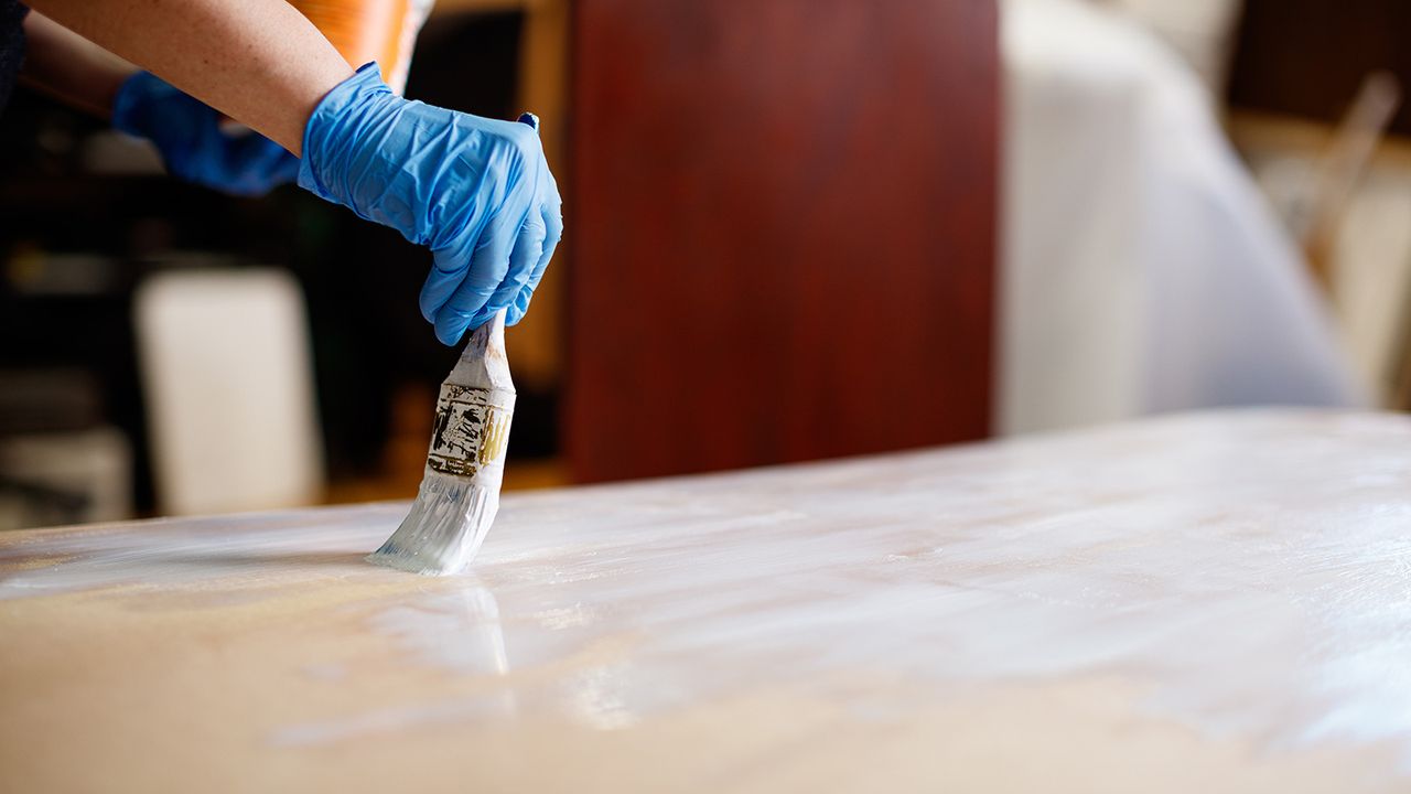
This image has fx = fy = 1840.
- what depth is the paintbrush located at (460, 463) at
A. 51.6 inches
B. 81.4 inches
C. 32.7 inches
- C
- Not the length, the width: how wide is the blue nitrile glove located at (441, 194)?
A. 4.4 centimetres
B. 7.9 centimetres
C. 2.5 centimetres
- B
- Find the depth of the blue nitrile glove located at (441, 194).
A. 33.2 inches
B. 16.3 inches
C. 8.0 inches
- A
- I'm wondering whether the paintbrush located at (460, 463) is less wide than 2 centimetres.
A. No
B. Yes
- A
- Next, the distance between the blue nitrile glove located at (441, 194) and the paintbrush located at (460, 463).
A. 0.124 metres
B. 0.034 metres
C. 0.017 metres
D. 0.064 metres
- A
